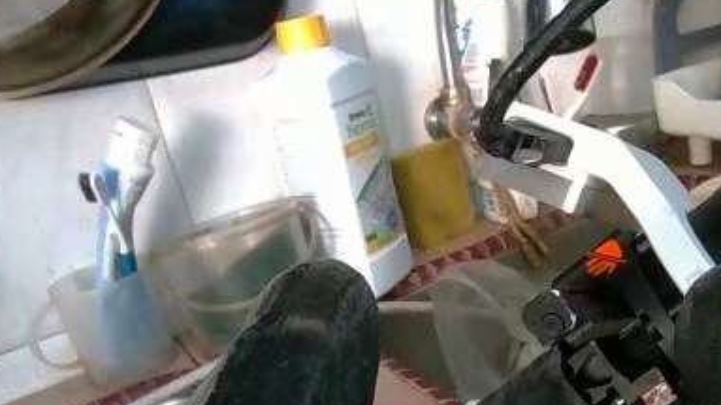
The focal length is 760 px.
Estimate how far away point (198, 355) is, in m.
0.556
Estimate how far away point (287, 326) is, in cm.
8.1
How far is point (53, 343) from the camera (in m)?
0.567
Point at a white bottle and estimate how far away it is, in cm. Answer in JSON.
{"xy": [328, 130], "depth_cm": 57.0}
